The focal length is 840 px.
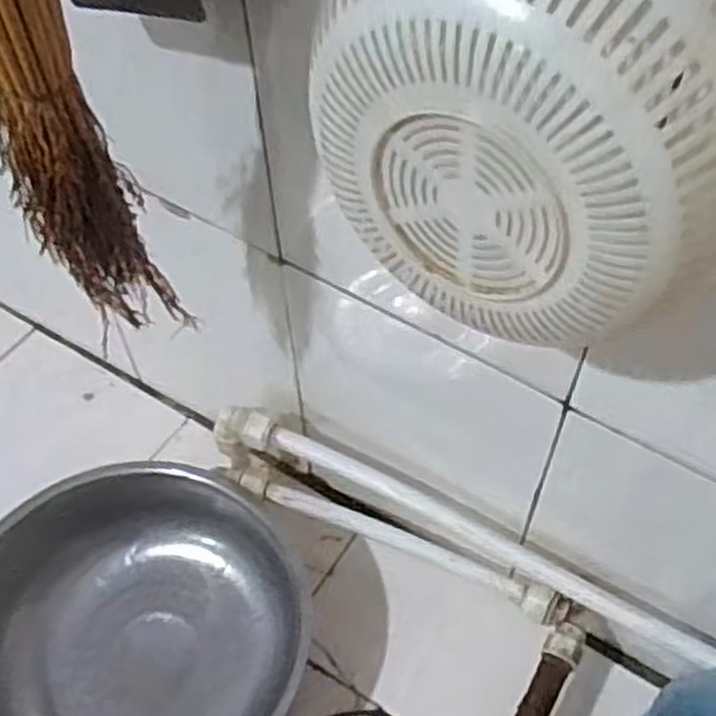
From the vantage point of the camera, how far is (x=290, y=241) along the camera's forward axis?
53.1 cm

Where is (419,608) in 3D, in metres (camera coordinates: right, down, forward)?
(0.054, 0.215, 0.697)

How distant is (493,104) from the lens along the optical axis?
254mm

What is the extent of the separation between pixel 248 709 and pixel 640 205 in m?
0.550

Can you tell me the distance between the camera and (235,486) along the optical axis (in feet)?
2.287

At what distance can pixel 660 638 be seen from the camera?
0.553 m

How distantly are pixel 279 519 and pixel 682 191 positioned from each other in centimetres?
55.0

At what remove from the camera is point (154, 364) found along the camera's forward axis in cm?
81.5

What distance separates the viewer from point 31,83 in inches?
13.61

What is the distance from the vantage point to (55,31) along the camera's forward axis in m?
0.342

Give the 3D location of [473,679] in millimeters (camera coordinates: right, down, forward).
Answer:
(95, 262, 659)

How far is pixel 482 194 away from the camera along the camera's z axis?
28.3 centimetres

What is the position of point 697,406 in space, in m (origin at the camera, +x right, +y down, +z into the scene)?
(0.173, 0.025, 0.414)

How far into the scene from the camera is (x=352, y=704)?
0.665 meters
